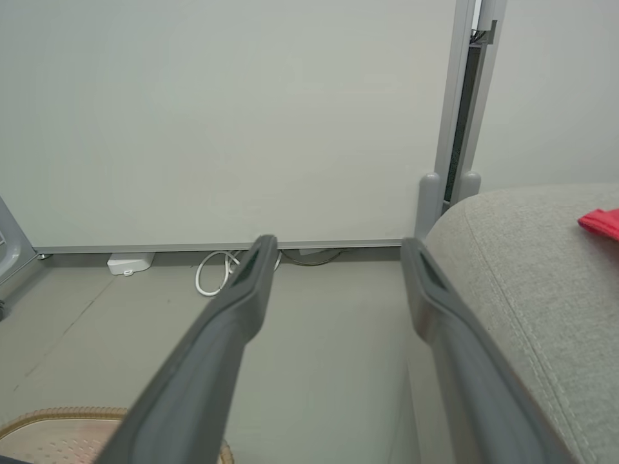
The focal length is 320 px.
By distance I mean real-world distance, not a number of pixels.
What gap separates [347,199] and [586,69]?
0.477m

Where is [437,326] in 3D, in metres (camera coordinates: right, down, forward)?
(0.031, 0.023, 0.075)

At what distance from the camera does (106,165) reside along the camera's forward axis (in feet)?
2.180

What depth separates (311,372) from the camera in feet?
1.791

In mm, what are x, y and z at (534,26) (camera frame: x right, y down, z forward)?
(353, -325, 447)

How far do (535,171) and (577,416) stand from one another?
23.08 inches

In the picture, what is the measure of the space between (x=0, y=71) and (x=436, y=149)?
80.2cm

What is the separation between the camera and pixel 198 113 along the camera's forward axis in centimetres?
58.5

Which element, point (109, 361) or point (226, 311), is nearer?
point (226, 311)

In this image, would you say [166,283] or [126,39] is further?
[166,283]

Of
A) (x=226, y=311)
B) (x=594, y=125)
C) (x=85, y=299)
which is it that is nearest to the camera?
(x=226, y=311)

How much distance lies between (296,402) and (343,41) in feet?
1.912

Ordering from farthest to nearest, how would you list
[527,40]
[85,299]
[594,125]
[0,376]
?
1. [85,299]
2. [0,376]
3. [594,125]
4. [527,40]

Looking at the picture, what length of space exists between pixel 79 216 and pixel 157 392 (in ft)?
2.760

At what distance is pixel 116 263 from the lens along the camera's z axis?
2.666ft

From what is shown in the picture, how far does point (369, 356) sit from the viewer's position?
1.827 feet

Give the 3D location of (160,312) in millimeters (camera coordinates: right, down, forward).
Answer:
(-315, 170, 699)

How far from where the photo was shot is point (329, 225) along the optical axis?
0.698m

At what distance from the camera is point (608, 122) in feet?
1.673

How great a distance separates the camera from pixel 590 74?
0.472m

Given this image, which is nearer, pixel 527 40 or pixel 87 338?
pixel 527 40

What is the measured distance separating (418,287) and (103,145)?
2.375 ft

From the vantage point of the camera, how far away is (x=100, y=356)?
2.029ft
